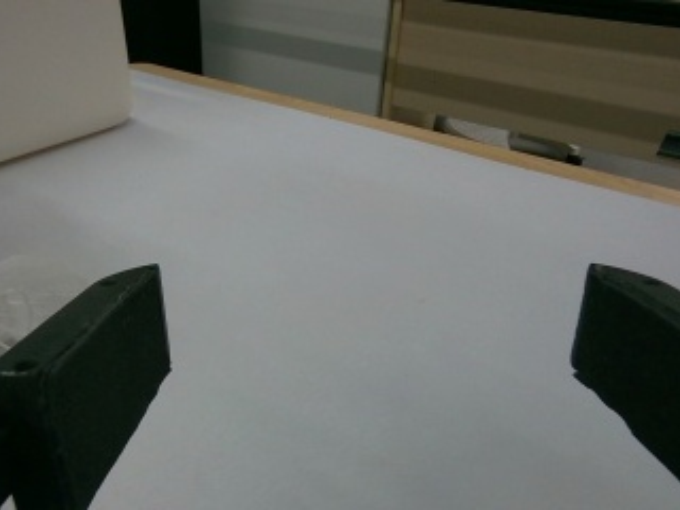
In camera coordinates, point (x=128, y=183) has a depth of 0.3 m.
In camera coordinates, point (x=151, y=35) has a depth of 1.6 m.
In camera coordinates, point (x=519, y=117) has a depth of 1.4 m.
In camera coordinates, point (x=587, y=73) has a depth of 1.2 m.
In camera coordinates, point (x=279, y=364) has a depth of 0.2 m.
